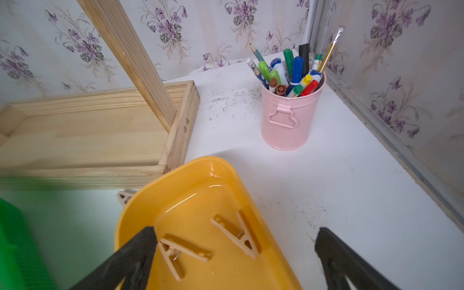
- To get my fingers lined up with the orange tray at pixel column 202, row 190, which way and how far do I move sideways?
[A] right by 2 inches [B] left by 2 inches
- B
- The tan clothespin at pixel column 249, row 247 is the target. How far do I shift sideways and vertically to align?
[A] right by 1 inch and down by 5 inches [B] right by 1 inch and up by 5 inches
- A
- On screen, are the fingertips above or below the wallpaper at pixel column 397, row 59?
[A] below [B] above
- A
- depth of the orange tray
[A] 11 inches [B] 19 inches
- A
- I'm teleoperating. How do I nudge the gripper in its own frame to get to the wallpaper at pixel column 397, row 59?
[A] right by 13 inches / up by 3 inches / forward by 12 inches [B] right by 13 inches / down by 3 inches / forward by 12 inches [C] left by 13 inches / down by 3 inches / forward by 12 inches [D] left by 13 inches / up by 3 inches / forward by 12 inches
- A
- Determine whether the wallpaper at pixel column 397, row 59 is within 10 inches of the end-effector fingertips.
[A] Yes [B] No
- B
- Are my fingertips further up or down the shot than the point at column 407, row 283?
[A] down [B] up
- B
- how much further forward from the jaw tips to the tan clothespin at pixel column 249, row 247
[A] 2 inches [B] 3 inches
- B
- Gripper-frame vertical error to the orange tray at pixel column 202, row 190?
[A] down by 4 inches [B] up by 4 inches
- A
